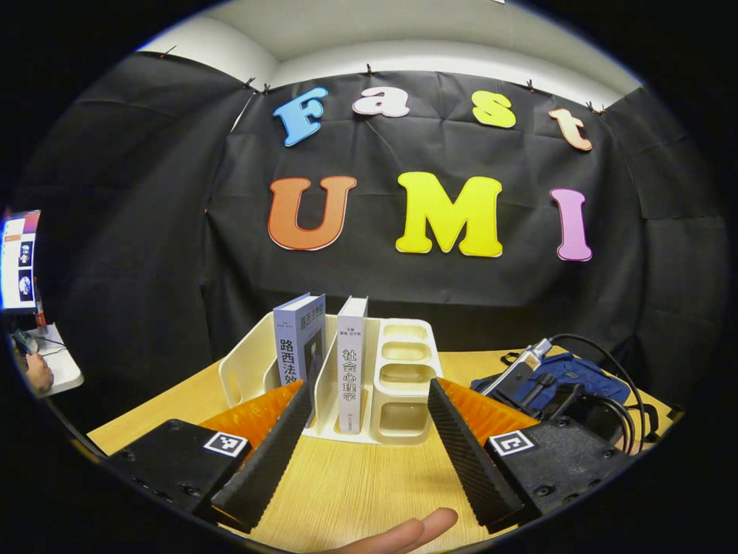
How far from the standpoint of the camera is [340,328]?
0.981ft

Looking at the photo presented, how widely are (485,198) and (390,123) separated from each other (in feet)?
1.489

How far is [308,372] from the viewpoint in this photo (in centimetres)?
34.3

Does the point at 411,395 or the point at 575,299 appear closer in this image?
the point at 411,395

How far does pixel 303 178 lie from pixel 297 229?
0.210 meters

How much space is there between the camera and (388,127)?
0.727m

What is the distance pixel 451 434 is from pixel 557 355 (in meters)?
0.571

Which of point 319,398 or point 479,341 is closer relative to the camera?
point 319,398

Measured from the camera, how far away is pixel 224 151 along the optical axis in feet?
2.482

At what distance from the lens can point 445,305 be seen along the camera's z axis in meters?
0.715

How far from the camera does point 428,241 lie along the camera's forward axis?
2.365 ft

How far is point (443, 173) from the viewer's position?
0.701m

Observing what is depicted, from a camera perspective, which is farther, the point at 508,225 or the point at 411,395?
the point at 508,225

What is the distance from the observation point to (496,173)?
0.676m

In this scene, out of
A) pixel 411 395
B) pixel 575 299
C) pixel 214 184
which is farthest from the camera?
pixel 214 184

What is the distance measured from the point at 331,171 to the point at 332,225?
8.48 inches

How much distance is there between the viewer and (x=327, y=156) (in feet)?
2.472

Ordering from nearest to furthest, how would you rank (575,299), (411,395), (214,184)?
(411,395)
(575,299)
(214,184)

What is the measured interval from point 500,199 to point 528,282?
0.315 metres

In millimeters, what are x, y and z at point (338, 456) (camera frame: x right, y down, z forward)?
(-46, 289, 261)

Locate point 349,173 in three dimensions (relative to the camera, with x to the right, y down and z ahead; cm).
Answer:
(-6.6, -38.7, 74.6)

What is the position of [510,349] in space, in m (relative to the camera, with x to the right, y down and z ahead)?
(0.480, 0.279, 0.709)

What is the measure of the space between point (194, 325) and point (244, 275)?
1.006 ft
